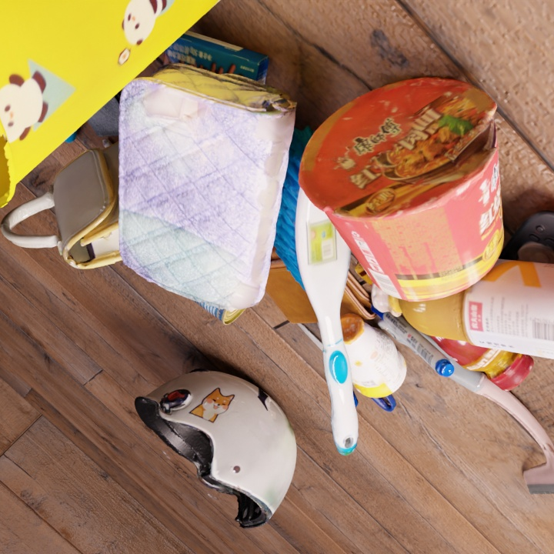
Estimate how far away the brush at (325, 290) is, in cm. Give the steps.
Edges: (304, 130), (349, 453)
True size parallel to the image plane ≈ 30.3 cm
Apparent size = sqrt((349 - 304)^2 + (453 - 130)^2) = 326 px
Focal length ≈ 710 px
Depth = focal length * true size / apparent size = 710 * 30.3 / 326 = 66.0 cm
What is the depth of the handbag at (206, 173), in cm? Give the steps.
Edges: (206, 71), (206, 305)
True size parallel to the image plane ≈ 19.6 cm
Apparent size = 305 - 71 = 234 px
Depth = focal length * true size / apparent size = 710 * 19.6 / 234 = 59.5 cm
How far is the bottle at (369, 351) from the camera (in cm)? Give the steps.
Edges: (355, 315), (373, 398)
True size parallel to the image plane ≈ 8.9 cm
Apparent size = sqrt((373 - 355)^2 + (398 - 315)^2) = 85 px
Depth = focal length * true size / apparent size = 710 * 8.9 / 85 = 74.3 cm
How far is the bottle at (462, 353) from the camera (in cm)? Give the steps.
Edges: (347, 281), (526, 377)
True size parallel to the image plane ≈ 18.0 cm
Apparent size = sqrt((526 - 347)^2 + (377 - 281)^2) = 203 px
Depth = focal length * true size / apparent size = 710 * 18.0 / 203 = 63.0 cm
